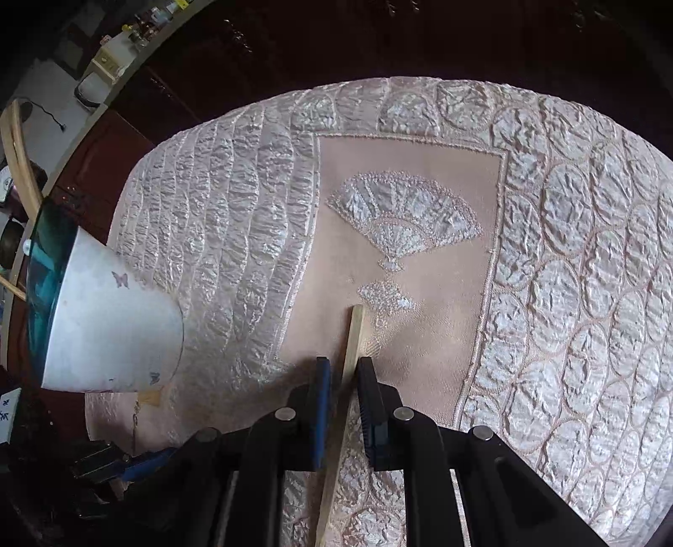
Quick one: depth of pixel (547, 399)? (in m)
0.08 meters or so.

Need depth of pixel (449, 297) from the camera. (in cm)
11 centimeters, roughly.

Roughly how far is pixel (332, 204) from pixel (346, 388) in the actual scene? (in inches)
It's about 4 inches.

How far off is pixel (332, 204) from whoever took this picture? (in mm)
It's roughly 138 millimeters from the lens.

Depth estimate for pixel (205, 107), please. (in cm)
Approximately 67 centimeters.

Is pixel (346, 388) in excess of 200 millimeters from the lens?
No.

